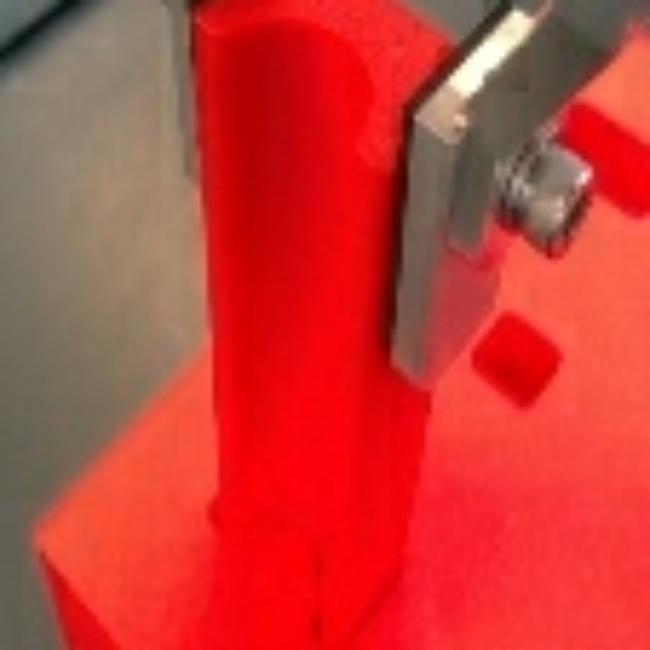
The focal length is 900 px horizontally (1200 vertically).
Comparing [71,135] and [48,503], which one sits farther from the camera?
[71,135]

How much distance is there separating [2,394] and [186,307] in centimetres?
6.2

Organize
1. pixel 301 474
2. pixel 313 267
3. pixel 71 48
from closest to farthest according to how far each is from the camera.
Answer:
pixel 313 267
pixel 301 474
pixel 71 48

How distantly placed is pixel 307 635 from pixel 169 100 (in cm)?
20.0

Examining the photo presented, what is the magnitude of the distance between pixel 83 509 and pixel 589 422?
12.3cm

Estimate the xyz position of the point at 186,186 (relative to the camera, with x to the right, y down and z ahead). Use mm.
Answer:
(-50, -37, 323)

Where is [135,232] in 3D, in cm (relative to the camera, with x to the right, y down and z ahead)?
(-6.6, -2.4, 31.1)

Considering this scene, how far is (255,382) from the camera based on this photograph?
0.16 m

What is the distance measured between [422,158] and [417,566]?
10.5cm

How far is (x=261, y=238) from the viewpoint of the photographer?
0.470ft

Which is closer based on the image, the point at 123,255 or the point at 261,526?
the point at 261,526

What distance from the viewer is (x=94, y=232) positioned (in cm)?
30.9

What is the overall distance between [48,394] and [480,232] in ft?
0.64

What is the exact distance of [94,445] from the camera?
26.7 centimetres

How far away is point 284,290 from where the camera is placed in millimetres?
145

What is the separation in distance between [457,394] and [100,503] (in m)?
0.09

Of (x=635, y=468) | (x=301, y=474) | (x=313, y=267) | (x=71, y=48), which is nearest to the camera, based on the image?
(x=313, y=267)

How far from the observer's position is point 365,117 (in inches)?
4.91

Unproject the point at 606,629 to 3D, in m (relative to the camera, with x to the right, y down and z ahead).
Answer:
(0.061, 0.050, 0.194)

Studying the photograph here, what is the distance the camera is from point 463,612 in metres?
0.19

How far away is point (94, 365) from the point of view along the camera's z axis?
0.28m

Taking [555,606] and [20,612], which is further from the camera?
[20,612]

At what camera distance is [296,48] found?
129mm
